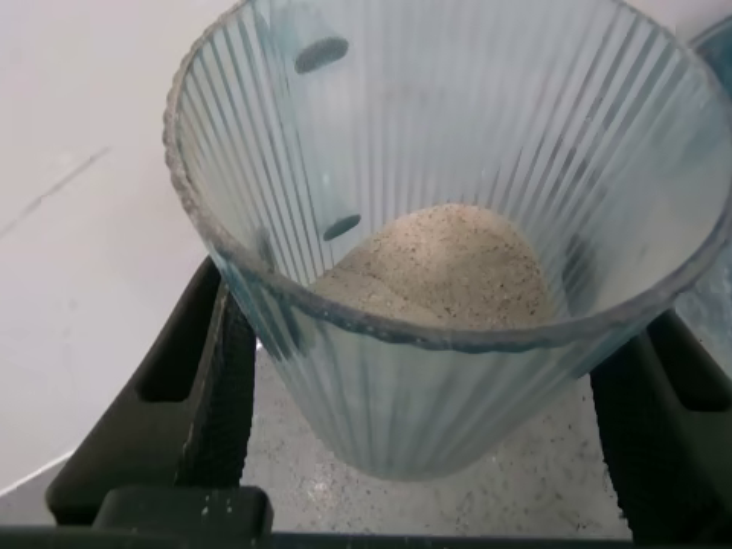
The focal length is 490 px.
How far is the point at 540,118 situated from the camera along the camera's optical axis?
0.120 metres

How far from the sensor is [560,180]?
122 mm

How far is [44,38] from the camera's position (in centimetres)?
21.9

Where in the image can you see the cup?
(459, 244)

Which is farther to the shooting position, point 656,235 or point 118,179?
point 118,179

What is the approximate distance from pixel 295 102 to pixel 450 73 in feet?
0.133

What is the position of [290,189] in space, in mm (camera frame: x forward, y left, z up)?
(124, 19, 21)

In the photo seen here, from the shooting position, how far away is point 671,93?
0.090 meters

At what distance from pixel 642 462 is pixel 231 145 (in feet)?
0.314

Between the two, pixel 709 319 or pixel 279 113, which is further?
pixel 709 319

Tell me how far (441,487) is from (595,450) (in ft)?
0.317

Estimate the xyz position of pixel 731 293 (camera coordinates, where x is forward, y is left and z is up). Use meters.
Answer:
(0.265, -0.201, -0.010)

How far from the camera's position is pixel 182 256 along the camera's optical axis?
1.116 ft

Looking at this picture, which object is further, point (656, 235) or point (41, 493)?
point (41, 493)

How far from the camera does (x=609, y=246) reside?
0.356ft

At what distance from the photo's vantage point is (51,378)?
1.372 feet

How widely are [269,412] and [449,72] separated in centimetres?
34.7

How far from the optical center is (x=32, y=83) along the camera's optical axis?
232 mm
